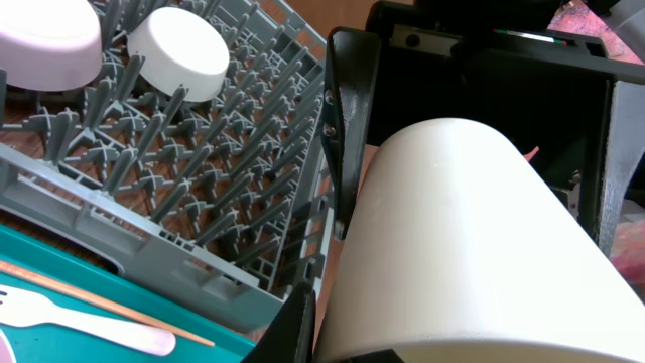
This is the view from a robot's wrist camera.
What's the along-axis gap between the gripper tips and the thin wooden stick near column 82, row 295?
13.7 centimetres.
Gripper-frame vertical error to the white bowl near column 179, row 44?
5.0 centimetres up.
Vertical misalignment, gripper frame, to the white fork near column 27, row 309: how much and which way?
12.8 centimetres down.
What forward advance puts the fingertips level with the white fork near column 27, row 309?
11.3 centimetres.
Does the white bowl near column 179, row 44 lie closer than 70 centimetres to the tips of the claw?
Yes.
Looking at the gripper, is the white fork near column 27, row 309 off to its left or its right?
Left.
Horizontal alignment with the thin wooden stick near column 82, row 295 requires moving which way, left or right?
Left.
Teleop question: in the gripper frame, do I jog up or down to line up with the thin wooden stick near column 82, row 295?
Down.
